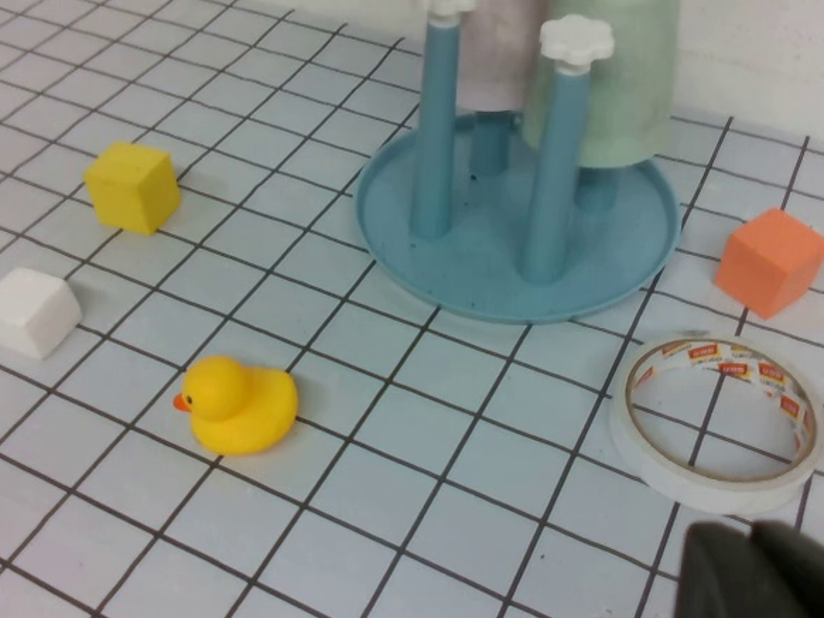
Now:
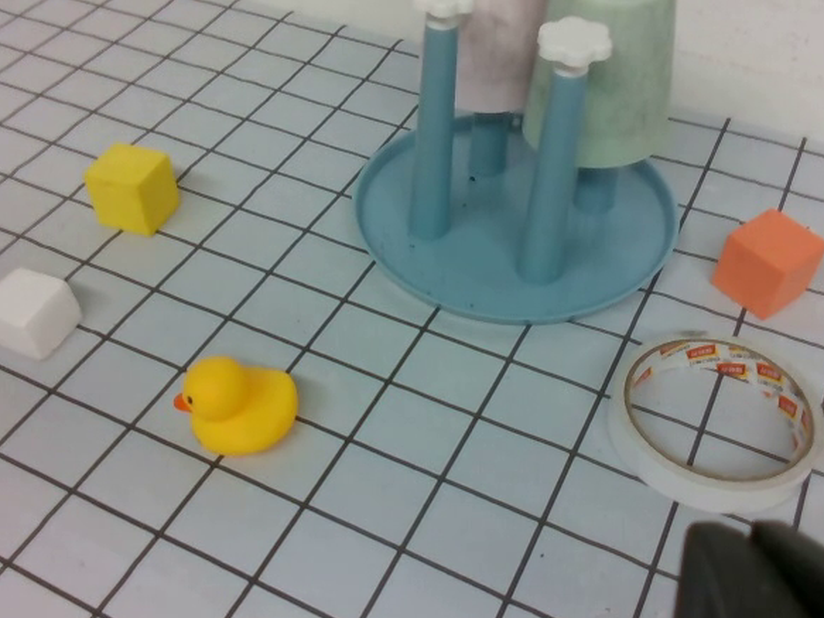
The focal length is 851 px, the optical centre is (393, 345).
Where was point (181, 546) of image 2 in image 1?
[180, 547]
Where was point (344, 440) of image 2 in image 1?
[344, 440]
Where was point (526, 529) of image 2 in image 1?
[526, 530]
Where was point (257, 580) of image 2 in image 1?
[257, 581]
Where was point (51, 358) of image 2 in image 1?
[50, 357]
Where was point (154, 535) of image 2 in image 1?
[153, 535]
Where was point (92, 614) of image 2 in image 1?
[91, 615]
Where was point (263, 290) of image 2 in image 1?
[264, 289]
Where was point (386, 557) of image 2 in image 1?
[386, 558]
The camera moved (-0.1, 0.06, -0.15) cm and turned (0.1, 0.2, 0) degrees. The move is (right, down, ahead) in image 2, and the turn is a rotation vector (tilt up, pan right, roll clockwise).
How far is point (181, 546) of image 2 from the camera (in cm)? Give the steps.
Same point in image 1: (180, 547)
Lens distortion: small
With the camera's turn undone = (180, 547) rotated by (-0.1, -0.2, 0) degrees = (177, 549)
Parallax in x = 177 - 181 = -4 px, too small to triangulate
Depth ≈ 32.3 cm
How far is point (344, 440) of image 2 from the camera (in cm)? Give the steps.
Same point in image 1: (344, 440)
Lens distortion: small
With the camera's turn undone = (344, 440) rotated by (-0.1, -0.2, 0) degrees = (341, 442)
Parallax in x = 341 - 344 = -3 px, too small to triangulate
Depth ≈ 35.2 cm
